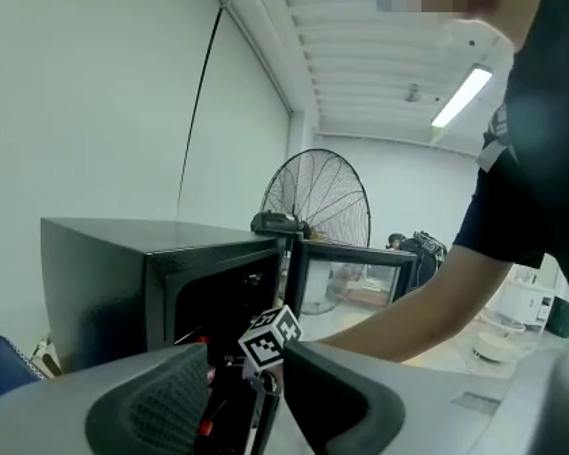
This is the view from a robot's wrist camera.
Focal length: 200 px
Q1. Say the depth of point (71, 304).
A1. Approximately 0.16 metres.

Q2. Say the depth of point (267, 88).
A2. Approximately 1.92 metres.

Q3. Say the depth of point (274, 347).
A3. Approximately 0.27 metres.

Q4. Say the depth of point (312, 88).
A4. Approximately 2.55 metres.

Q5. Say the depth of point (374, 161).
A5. Approximately 3.45 metres.

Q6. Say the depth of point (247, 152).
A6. Approximately 1.69 metres.

